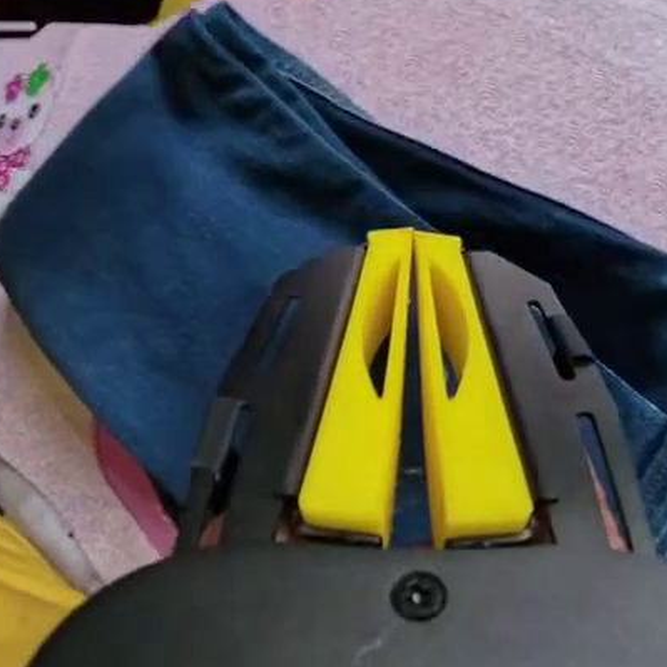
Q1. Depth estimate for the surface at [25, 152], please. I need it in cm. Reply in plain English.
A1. The surface at [25, 152] appears at a camera distance of 39.3 centimetres.

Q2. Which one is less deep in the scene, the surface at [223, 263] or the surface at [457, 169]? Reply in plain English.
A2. Between the surface at [223, 263] and the surface at [457, 169], the one that comes first in depth is the surface at [457, 169].

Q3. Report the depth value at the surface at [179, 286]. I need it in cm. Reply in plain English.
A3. From where the picture was taken, the surface at [179, 286] is about 27.2 centimetres away.

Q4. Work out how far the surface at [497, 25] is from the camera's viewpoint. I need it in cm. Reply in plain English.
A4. The surface at [497, 25] sits 25.5 centimetres from the camera.

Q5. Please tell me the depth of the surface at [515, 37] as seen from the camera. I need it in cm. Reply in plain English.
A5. Along the camera's viewing axis, the surface at [515, 37] is 25.2 centimetres out.

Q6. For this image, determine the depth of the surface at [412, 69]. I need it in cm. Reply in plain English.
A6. The surface at [412, 69] sits 27.3 centimetres from the camera.

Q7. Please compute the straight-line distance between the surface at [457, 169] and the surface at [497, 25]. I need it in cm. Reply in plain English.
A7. Between the surface at [457, 169] and the surface at [497, 25], the distance is 13.0 centimetres.

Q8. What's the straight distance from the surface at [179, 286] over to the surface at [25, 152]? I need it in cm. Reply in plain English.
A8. The direct distance between the surface at [179, 286] and the surface at [25, 152] works out to 28.5 centimetres.

